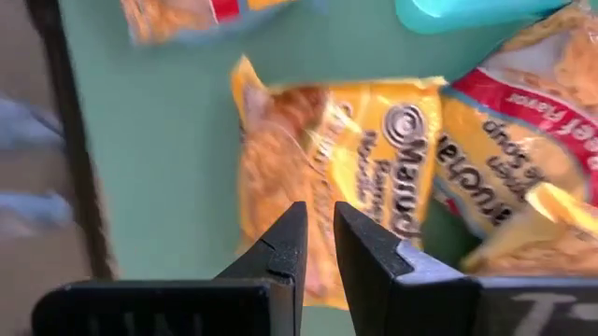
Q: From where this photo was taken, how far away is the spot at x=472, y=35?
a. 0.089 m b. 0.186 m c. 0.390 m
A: b
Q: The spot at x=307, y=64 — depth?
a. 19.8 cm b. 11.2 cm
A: a
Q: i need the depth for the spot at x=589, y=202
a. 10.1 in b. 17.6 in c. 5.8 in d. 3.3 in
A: c
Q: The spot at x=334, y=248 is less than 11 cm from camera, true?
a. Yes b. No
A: b
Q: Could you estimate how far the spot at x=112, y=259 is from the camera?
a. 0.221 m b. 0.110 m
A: a
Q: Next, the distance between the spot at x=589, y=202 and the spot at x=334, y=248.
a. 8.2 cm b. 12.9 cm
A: b
